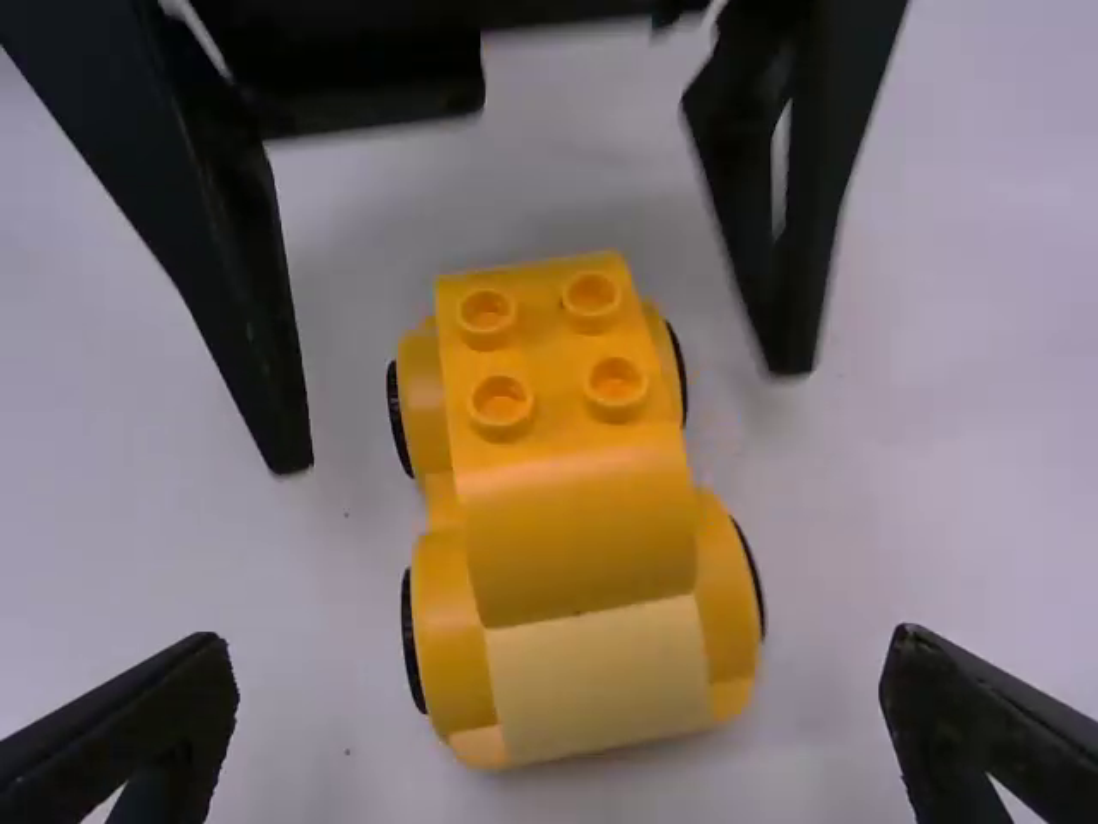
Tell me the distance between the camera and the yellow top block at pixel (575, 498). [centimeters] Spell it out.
Nine centimetres
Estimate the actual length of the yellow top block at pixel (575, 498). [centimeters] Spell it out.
Six centimetres
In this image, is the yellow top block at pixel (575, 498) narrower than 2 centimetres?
No
